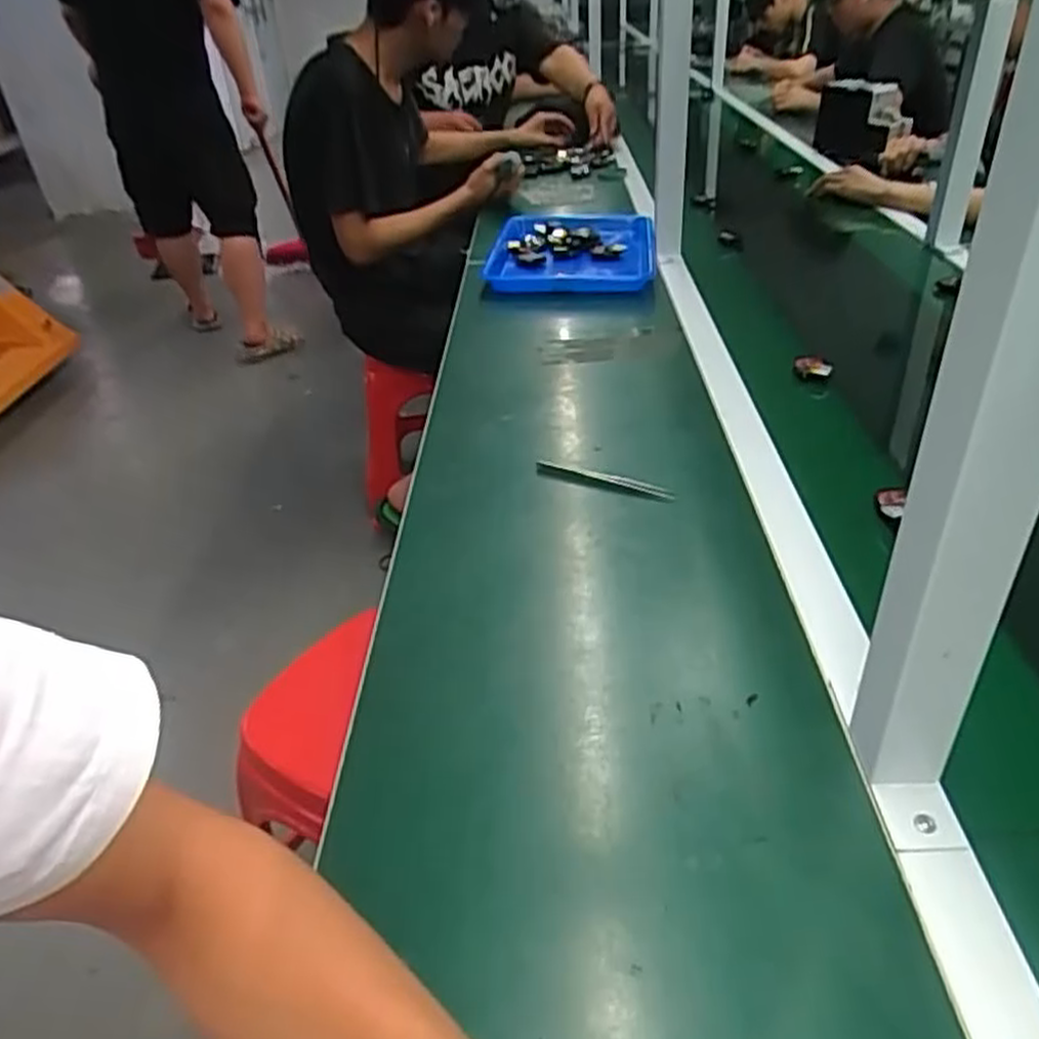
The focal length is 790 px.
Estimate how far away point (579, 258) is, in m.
1.198
